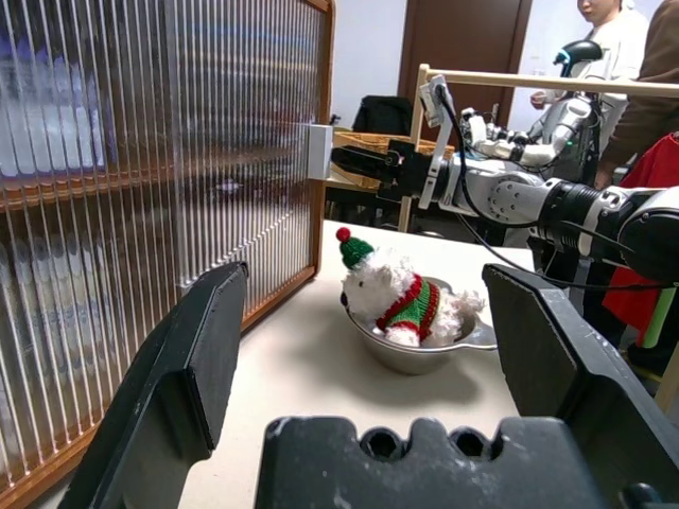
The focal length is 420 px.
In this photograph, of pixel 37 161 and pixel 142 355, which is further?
pixel 37 161

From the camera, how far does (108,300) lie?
249 mm

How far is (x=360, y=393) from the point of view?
32.0cm

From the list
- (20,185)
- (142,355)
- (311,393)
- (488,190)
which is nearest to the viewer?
(142,355)

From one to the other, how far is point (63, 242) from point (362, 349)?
0.816 ft

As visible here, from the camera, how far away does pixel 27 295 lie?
0.20 meters

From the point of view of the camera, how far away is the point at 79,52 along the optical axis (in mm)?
208

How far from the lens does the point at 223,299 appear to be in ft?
0.29

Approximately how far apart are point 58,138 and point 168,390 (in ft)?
0.64

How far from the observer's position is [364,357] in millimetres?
365

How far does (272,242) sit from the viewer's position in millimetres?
420

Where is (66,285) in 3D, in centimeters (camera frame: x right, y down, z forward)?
(-14.7, 1.7, 22.2)

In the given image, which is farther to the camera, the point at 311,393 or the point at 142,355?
the point at 311,393

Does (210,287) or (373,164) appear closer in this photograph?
(210,287)

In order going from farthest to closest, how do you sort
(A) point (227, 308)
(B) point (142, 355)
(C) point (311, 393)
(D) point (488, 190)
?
(D) point (488, 190)
(C) point (311, 393)
(A) point (227, 308)
(B) point (142, 355)

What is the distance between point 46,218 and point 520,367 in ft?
0.73

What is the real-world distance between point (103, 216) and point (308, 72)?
0.906 feet

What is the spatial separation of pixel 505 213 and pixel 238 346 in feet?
1.22

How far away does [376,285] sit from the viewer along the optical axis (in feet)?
1.16

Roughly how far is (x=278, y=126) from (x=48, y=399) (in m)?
0.28

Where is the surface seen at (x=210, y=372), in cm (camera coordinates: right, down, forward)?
(-2.3, 2.2, 7.6)

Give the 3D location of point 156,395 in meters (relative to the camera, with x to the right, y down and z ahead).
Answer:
(-0.029, 0.022, 0.065)

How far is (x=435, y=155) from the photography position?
438 mm
